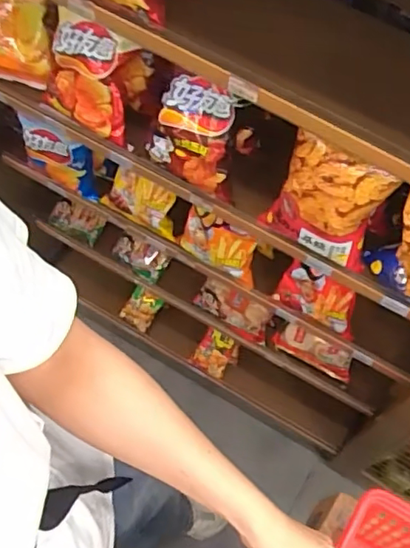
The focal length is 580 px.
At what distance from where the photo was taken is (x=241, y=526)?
52.0cm

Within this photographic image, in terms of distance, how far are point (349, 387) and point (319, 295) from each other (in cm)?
36.7

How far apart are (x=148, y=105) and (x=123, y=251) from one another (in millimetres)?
468

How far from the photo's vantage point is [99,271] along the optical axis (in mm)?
1535

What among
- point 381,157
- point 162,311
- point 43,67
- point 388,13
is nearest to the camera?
point 381,157

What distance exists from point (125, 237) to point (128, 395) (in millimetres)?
902

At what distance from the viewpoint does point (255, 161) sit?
1055 millimetres

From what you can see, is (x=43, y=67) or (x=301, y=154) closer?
(x=301, y=154)

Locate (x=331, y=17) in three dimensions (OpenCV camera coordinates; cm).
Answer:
(17.5, -35.3, 81.2)

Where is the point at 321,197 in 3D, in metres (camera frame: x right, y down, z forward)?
(0.151, -0.099, 0.751)

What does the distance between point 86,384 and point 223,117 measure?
469mm

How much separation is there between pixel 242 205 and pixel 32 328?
52.5cm

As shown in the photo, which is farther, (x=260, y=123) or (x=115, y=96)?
(x=260, y=123)

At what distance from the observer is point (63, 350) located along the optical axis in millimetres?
473

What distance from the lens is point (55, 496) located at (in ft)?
1.661

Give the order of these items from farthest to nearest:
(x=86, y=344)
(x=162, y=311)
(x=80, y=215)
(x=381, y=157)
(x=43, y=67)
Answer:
(x=162, y=311) → (x=80, y=215) → (x=43, y=67) → (x=381, y=157) → (x=86, y=344)

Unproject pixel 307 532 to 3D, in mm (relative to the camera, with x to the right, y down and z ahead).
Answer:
(98, 247, 539)

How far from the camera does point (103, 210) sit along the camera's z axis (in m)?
1.169

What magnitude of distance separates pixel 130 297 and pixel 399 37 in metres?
0.951

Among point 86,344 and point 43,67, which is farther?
point 43,67

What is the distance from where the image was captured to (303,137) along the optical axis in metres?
0.735

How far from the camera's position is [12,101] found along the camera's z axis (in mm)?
1005

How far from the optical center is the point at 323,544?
53.2 centimetres
